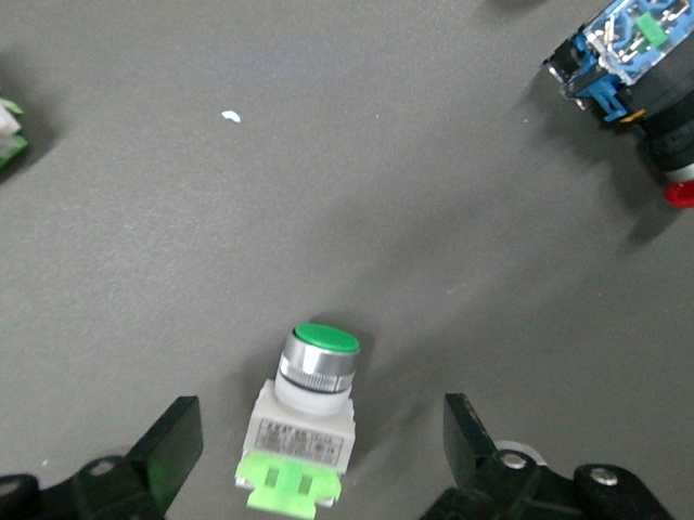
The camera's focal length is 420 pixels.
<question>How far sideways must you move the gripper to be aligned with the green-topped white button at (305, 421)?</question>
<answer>left by 0.005 m</answer>
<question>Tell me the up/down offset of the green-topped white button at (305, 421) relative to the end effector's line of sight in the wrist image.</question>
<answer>up by 0.010 m</answer>
